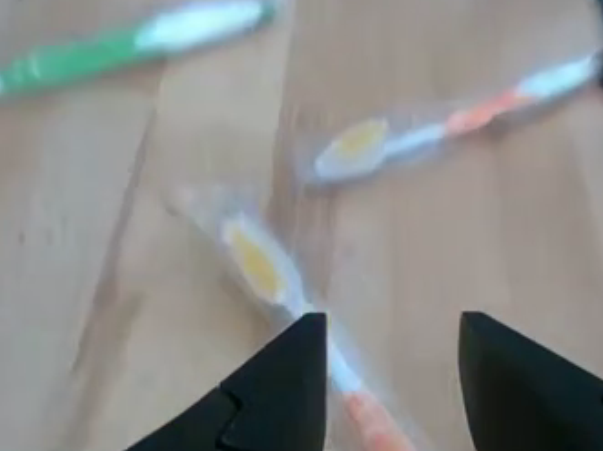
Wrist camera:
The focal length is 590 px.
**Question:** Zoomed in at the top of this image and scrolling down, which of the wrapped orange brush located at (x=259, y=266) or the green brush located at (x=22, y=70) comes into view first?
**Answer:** the green brush

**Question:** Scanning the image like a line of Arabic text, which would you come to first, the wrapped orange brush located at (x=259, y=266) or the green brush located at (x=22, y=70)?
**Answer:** the wrapped orange brush

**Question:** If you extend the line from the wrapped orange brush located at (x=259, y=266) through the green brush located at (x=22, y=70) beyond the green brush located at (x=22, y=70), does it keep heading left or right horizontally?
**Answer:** left

